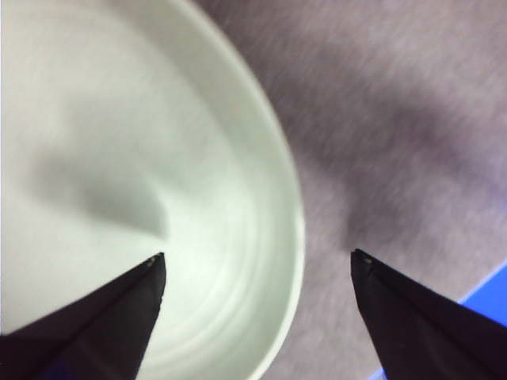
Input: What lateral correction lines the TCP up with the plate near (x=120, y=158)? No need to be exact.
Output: 0.06 meters left, more or less.
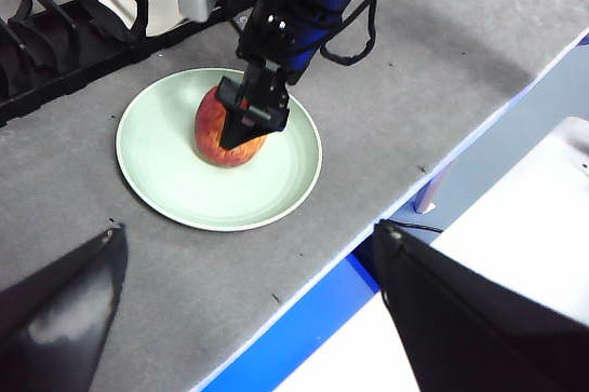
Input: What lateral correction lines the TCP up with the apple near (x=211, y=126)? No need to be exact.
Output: 0.04 meters left, more or less.
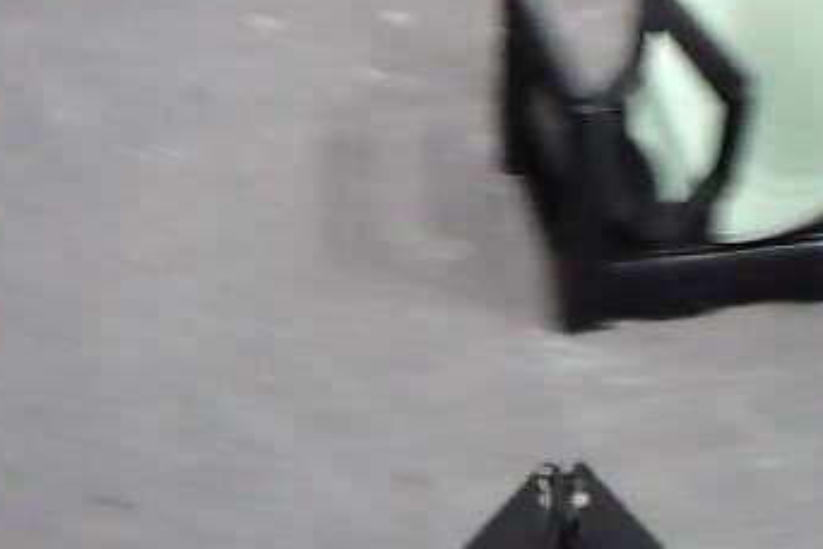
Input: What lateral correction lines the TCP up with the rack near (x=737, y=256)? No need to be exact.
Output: 0.06 meters right, more or less.
